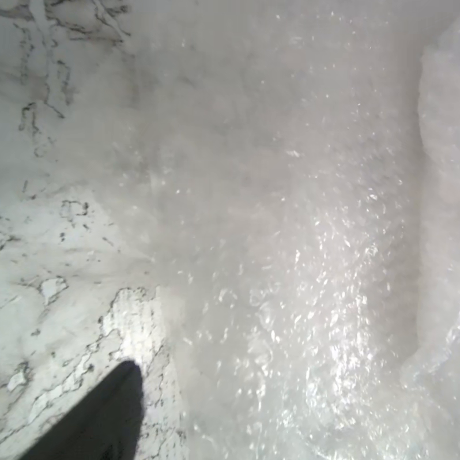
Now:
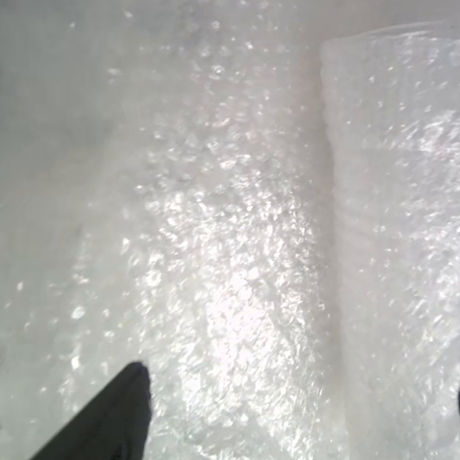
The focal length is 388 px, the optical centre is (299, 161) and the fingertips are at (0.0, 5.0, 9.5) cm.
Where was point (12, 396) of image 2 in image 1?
[67, 326]
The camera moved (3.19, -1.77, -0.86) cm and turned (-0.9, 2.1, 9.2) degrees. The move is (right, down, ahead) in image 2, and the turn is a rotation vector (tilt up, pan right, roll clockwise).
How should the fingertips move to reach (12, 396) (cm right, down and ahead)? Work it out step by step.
In image 1: (67, 326)
Lens distortion: small
Without the rotation = (67, 326) rotated by (0.9, -2.1, -9.2) degrees = (79, 359)
Shift in x = 79 - 12 = 67 px
Pixels from centre = 79 - 299 = -220 px
Depth = (focal length · move right - pixels from centre · move ahead) / shift = (388 · 3.19 - (-220) · (-0.86)) / 67 = (1237.72 - 189.2) / 67 = 1048.52 / 67 = 15.6 cm
Right of the camera ≈ -11.6 cm
Down from the camera ≈ 8.8 cm
From the fingertips = (right, down, depth) - fingertips = (-11.6, 8.8, 15.6) - (0.0, 5.0, 9.5) = (-11.6, 3.8, 6.1) cm
Between the fingers? no
